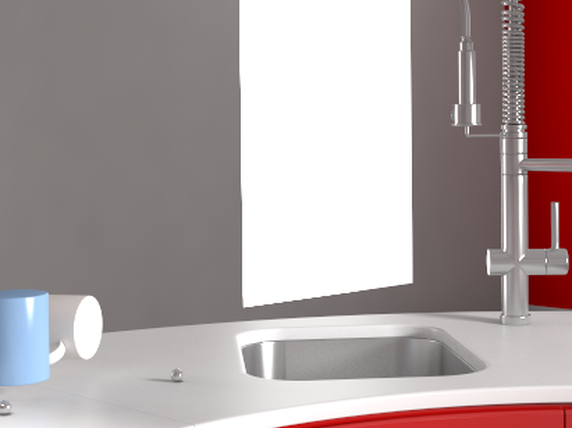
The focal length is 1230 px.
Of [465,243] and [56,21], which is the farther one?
[465,243]

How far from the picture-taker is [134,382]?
1523 millimetres

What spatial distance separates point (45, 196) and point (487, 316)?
3.72 meters

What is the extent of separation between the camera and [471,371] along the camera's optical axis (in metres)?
1.68

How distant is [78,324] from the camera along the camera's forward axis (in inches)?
60.6

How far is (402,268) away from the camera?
721cm

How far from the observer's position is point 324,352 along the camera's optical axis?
1.93m

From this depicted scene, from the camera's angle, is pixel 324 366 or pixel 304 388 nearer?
pixel 304 388

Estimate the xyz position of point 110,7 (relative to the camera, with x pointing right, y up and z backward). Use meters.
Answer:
(-0.80, 0.94, -5.64)

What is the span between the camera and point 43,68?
5.42 meters

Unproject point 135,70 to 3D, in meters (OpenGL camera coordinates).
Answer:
(-0.70, 0.67, -5.76)

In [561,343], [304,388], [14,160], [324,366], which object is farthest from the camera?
[14,160]

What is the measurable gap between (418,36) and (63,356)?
5.78 m

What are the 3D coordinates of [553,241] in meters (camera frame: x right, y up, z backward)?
(0.42, -0.04, -1.92)

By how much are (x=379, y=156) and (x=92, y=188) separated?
221 centimetres

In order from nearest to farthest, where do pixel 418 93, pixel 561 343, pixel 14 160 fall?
pixel 561 343 < pixel 14 160 < pixel 418 93

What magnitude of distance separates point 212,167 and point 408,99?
1533 millimetres

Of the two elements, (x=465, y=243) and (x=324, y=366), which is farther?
(x=465, y=243)

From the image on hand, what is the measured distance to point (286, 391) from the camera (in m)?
1.46

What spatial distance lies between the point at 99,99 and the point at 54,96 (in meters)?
0.23

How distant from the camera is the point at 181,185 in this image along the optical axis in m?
5.97

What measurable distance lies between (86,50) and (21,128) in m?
0.49

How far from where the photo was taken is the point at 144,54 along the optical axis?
5.79 metres
